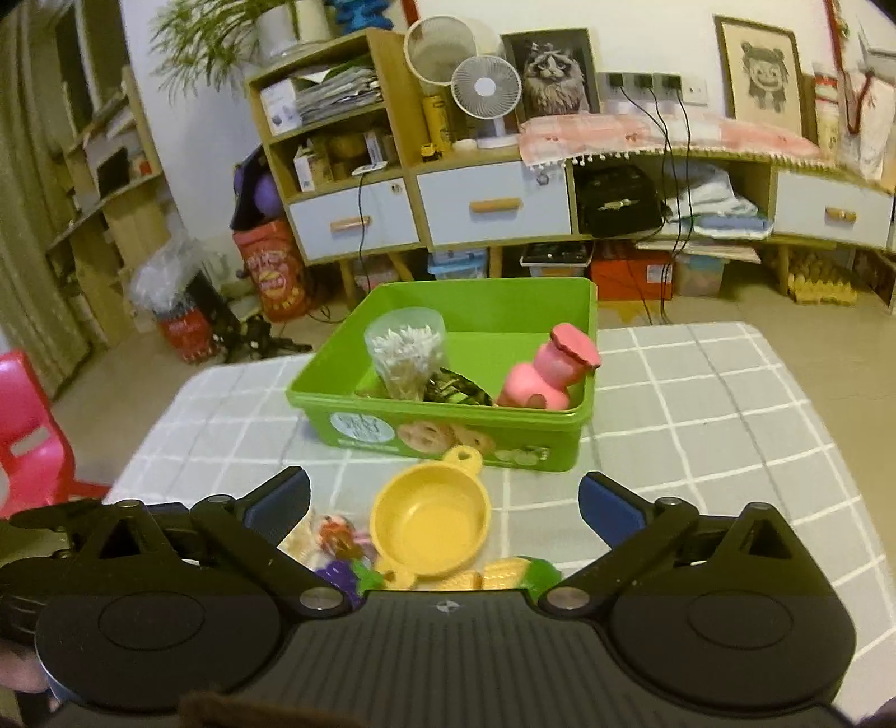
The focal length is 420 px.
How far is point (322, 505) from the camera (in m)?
0.323
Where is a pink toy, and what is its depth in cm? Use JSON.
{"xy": [536, 385], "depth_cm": 29.9}
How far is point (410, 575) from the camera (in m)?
0.232
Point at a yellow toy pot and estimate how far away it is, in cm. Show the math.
Pixel: (430, 519)
Edges: (375, 546), (487, 494)
Size in pixels = sqrt((487 - 375)**2 + (546 - 494)**2) = 123 px
Physical size ~ 7.9 cm
Depth = focal length * physical size / size in pixels = 420 * 7.9 / 123 = 27.0 cm
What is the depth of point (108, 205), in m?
1.190
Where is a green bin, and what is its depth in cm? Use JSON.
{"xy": [499, 320], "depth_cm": 46.1}
